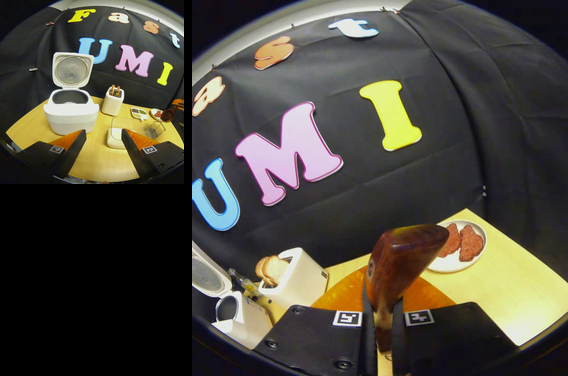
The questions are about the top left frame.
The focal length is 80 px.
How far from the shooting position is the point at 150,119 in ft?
1.67

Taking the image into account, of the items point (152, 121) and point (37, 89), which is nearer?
point (152, 121)

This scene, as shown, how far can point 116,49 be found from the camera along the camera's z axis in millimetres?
640

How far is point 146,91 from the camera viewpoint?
71.8 centimetres

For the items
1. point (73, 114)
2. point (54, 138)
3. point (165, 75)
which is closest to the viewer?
point (73, 114)

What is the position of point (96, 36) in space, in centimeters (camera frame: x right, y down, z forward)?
(1.8, -61.1, 62.4)

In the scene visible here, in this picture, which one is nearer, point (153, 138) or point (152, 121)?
point (153, 138)

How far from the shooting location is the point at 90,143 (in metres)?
0.32

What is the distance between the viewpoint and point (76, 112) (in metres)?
0.27

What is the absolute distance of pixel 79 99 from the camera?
1.660 feet

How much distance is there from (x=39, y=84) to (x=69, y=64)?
639 millimetres

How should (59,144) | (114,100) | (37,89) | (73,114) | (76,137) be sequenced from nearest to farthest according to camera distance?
(59,144), (76,137), (73,114), (114,100), (37,89)

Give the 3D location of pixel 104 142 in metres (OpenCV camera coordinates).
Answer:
(0.052, 0.280, 0.322)

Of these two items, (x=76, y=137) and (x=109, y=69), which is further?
(x=109, y=69)

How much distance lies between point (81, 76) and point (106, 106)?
274mm

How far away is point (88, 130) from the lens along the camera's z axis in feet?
1.10

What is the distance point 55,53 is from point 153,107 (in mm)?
1115

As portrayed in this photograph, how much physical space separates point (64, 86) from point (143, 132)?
60.9 centimetres

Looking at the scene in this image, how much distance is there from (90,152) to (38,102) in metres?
0.91

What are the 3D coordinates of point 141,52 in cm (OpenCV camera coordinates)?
(44.8, -44.0, 58.0)

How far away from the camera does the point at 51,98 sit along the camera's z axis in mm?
394

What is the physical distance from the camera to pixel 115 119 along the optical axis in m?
0.50

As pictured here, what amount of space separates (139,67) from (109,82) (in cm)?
34.5
